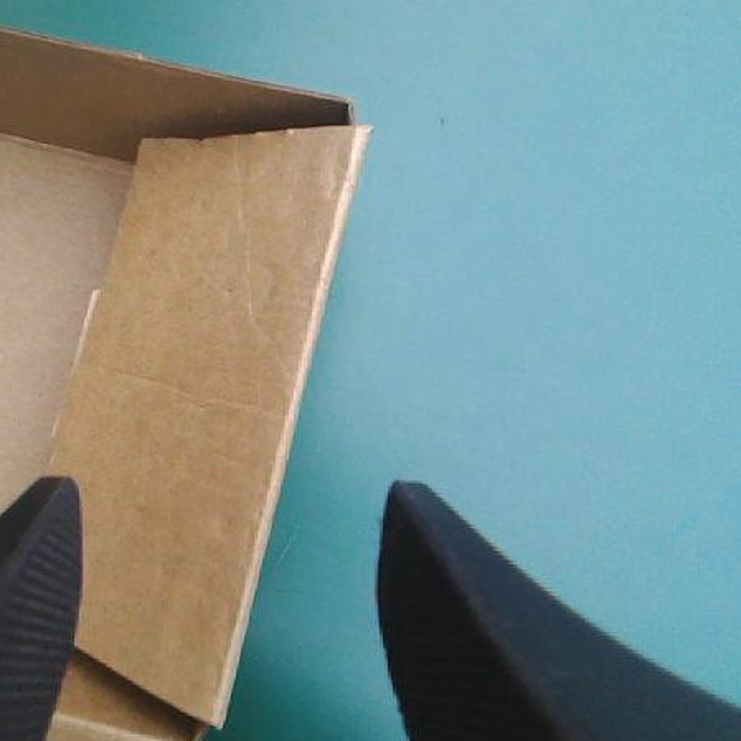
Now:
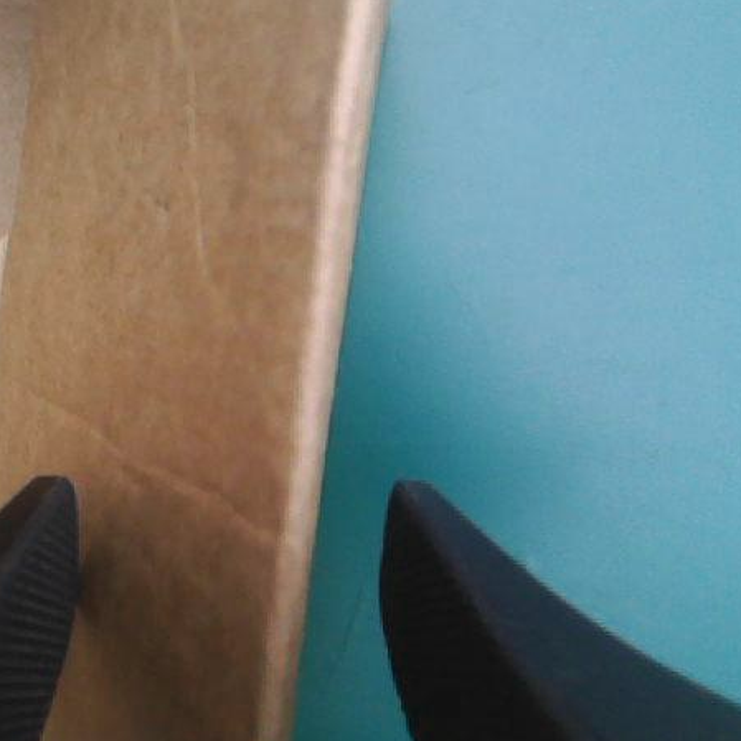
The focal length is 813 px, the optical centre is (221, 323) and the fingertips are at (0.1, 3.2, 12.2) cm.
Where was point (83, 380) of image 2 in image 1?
[163, 364]
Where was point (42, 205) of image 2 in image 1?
[133, 277]
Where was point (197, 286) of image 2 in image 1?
[247, 325]
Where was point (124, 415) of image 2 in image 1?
[195, 379]
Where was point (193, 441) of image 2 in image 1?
[241, 386]
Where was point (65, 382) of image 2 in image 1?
[148, 365]
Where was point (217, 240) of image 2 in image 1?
[260, 307]
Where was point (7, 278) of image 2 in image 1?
[98, 312]
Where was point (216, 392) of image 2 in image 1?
[255, 366]
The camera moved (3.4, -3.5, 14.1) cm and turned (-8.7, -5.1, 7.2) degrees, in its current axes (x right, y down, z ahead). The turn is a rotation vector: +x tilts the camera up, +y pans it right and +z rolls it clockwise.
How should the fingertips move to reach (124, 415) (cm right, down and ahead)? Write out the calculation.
In image 1: (195, 379)
Lens distortion: small
With the camera's turn undone = (195, 379) rotated by (8.7, 5.1, -7.2) degrees = (267, 254)
Shift in y = 254 - 415 = -161 px
Pixels from centre = 254 - 323 = -69 px
Depth = (focal length * move down - pixels from centre * move ahead) / shift = (813 * (-3.5) - (-69) * 14.1) / (-161) = (-2845.5 - (-972.9)) / (-161) = -1872.6 / (-161) = 11.6 cm
Right of the camera = (x - centre x) * depth / focal length = (124 - 221) * 11.6 / 813 = -1.4 cm
Down from the camera = (y - centre y) * depth / focal length = (415 - 323) * 11.6 / 813 = 1.3 cm
Offset = (right, down, depth) - fingertips = (-1.4, 1.3, 11.6) - (0.1, 3.2, 12.2) = (-1.5, -1.9, -0.6) cm
Between the fingers? no
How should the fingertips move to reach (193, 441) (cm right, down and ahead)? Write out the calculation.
In image 1: (241, 386)
Lens distortion: small
With the camera's turn undone = (241, 386) rotated by (8.7, 5.1, -7.2) degrees = (314, 255)
Shift in y = 255 - 441 = -186 px
Pixels from centre = 255 - 323 = -68 px
Depth = (focal length * move down - pixels from centre * move ahead) / shift = (813 * (-3.5) - (-68) * 14.1) / (-186) = (-2845.5 - (-958.8)) / (-186) = -1886.7 / (-186) = 10.1 cm
Right of the camera = (x - centre x) * depth / focal length = (193 - 221) * 10.1 / 813 = -0.3 cm
Down from the camera = (y - centre y) * depth / focal length = (441 - 323) * 10.1 / 813 = 1.5 cm
Offset = (right, down, depth) - fingertips = (-0.3, 1.5, 10.1) - (0.1, 3.2, 12.2) = (-0.4, -1.7, -2.1) cm
Between the fingers? no
